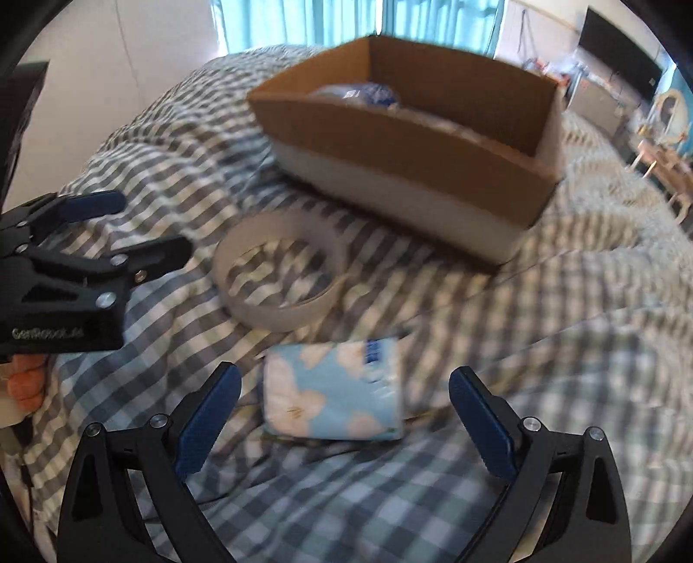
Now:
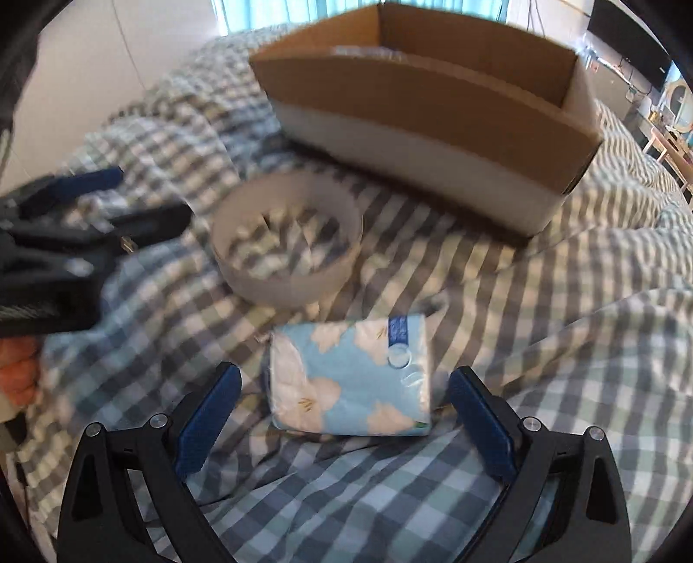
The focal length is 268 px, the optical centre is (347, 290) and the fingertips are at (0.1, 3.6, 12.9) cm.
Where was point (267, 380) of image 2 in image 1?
[261, 392]
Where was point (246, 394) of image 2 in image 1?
[242, 406]
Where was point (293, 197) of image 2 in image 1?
[285, 232]
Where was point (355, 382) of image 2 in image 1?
[337, 394]
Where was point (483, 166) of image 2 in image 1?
[454, 205]
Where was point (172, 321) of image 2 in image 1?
[178, 339]
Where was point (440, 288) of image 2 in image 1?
[414, 313]
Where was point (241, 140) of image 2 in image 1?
[239, 170]
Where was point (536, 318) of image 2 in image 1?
[500, 340]
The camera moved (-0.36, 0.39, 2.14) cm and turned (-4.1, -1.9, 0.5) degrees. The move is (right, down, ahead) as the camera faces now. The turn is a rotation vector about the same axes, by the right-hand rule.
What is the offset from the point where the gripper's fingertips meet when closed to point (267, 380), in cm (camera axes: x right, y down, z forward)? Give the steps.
Same point in image 1: (261, 392)
Lens distortion: too large to triangulate
Depth by eye ≈ 12.8 cm
Right of the camera ≈ -4.1 cm
Down from the camera ≈ 4.6 cm
From the fingertips = (right, down, depth) − fingertips = (-4.1, 4.6, 12.8) − (0.1, 3.6, 12.9) = (-4.2, 1.0, -0.1) cm
Would closing now pinch that exact spot? maybe
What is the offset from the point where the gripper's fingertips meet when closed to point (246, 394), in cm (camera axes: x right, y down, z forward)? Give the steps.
Same point in image 1: (242, 406)
Lens distortion: too large to triangulate
Depth by eye ≈ 12.5 cm
Right of the camera ≈ -5.3 cm
Down from the camera ≈ 5.4 cm
From the fingertips = (right, down, depth) − fingertips = (-5.3, 5.4, 12.5) − (0.1, 3.6, 12.9) = (-5.4, 1.8, -0.4) cm
Would closing now pinch that exact spot? no
